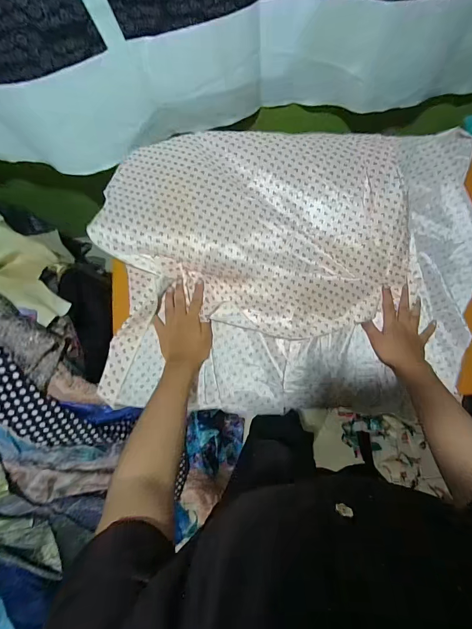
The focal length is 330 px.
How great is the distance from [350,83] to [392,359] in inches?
21.34

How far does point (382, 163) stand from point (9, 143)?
0.74 m

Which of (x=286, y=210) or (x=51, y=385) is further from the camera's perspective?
(x=51, y=385)

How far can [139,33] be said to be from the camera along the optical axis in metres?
0.50

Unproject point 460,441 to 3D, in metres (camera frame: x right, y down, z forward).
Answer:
(0.290, 0.163, 0.403)

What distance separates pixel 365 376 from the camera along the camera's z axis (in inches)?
22.08

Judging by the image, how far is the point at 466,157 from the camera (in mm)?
558

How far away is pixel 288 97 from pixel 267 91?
0.05m

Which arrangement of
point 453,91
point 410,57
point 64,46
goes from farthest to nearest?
point 453,91 > point 410,57 > point 64,46

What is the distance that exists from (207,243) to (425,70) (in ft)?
1.79

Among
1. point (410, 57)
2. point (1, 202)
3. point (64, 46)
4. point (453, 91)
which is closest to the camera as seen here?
point (64, 46)

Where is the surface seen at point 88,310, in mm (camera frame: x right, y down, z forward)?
(-333, -11, 790)

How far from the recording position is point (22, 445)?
71.7cm

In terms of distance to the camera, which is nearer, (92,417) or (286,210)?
(286,210)

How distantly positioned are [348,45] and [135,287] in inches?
22.17

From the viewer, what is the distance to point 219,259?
523 mm

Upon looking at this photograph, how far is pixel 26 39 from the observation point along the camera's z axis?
1.506 feet

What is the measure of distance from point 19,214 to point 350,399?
0.93 metres

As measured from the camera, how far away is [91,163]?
2.476 feet

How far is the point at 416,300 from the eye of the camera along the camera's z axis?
555 mm

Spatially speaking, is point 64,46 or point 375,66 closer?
point 64,46

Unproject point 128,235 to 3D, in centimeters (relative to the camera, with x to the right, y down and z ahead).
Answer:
(-16.7, -12.6, 53.6)

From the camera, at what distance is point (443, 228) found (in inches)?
22.24
